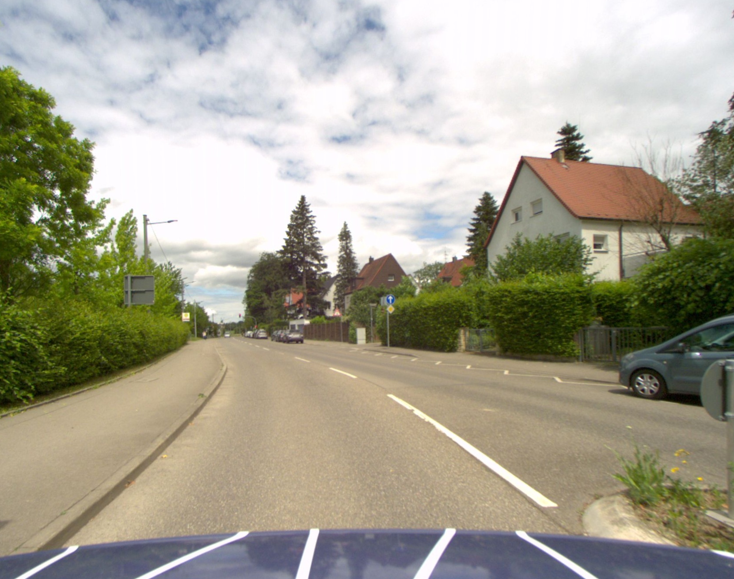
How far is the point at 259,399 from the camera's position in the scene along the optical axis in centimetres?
905

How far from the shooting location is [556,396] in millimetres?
9391

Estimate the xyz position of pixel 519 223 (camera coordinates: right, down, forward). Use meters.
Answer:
(9.51, -4.08, 27.89)

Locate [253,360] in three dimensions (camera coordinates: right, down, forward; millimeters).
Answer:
(-5796, 3579, 19377)

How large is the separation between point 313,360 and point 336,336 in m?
22.2

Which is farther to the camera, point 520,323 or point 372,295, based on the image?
point 372,295

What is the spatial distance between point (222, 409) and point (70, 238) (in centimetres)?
972

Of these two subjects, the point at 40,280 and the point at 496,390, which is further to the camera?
the point at 40,280

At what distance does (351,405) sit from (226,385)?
505cm

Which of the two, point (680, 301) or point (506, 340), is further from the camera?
point (506, 340)

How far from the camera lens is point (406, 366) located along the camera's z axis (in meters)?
16.3

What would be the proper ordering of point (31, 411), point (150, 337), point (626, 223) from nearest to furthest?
point (31, 411) → point (150, 337) → point (626, 223)

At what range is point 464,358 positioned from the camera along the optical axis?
63.1 ft

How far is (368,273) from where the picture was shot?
61385 millimetres

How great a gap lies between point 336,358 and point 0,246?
1489 centimetres

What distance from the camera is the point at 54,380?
314 inches

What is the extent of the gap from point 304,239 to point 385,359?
54.5 metres

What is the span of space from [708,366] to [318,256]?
69.4 metres

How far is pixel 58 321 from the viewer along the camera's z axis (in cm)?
863

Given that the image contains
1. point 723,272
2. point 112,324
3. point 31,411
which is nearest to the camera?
point 31,411

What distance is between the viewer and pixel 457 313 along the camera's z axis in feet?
68.3

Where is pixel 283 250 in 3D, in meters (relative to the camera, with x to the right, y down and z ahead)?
(-15.77, -6.97, 73.32)

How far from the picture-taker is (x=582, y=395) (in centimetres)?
974
